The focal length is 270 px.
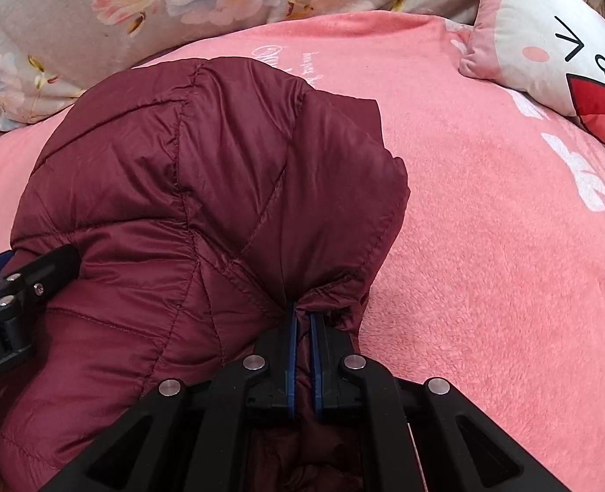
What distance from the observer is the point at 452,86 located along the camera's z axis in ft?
0.85

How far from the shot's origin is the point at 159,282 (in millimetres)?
91

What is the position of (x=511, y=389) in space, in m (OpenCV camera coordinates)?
(0.102, 0.071, 0.088)

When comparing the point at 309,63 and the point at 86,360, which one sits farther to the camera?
the point at 309,63

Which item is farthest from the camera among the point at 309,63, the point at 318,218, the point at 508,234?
the point at 309,63

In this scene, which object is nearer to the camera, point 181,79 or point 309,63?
point 181,79

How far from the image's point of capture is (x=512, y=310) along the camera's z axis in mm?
111

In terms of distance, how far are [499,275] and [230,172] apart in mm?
148

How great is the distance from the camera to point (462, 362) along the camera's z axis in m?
0.10

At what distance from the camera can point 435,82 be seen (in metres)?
0.27

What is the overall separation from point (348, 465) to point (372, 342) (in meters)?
0.06

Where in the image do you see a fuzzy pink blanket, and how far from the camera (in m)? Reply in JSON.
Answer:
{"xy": [499, 256], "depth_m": 0.131}

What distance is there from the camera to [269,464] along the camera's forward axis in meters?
0.07

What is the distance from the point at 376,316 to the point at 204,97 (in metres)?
0.12

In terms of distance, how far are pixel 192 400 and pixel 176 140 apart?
3.58 inches

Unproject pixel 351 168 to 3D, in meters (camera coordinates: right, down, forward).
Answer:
(0.017, -0.026, 0.088)

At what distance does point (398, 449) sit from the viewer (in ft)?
0.14

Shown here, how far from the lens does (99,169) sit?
87 millimetres
